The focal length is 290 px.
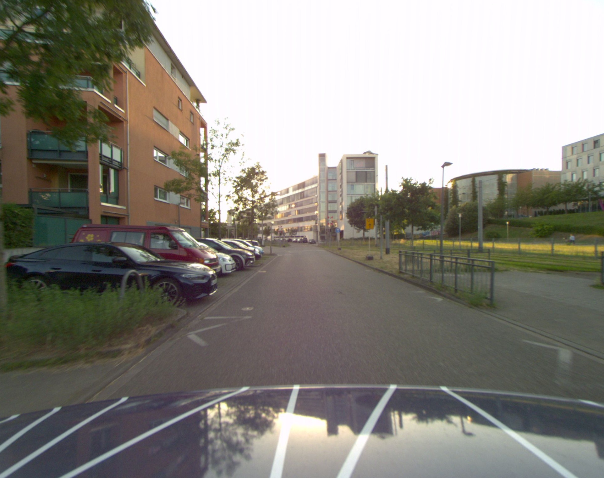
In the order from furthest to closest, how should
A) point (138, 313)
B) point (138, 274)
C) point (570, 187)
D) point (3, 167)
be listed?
point (570, 187), point (3, 167), point (138, 274), point (138, 313)

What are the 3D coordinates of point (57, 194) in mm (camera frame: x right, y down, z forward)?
(-13211, -2412, 15241)

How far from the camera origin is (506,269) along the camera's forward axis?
12524 mm

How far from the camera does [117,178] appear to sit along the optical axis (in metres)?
16.4

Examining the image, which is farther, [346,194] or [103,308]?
[346,194]

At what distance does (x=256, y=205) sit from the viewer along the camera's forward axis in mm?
27482

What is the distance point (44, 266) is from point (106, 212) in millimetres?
10092

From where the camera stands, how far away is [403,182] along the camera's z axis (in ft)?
55.9

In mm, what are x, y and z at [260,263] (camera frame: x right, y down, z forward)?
(-2633, 1570, 18110)

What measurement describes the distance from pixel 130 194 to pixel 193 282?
13707mm

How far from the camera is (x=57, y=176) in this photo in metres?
15.2

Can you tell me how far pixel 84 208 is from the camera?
14055mm

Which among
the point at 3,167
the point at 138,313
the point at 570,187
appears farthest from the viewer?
the point at 570,187

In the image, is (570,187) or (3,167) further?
(570,187)

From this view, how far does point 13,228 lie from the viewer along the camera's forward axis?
9983 mm

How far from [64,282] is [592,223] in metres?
77.7

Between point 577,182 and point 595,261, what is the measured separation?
72.3m

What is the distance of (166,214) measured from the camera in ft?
71.5

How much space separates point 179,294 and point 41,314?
227 cm

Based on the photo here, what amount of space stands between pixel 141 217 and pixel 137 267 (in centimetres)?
1318

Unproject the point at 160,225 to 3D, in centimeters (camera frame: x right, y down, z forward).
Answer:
(-1043, -97, 2087)

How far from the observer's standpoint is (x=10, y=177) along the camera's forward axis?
13.4m

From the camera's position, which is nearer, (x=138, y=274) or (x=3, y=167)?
(x=138, y=274)
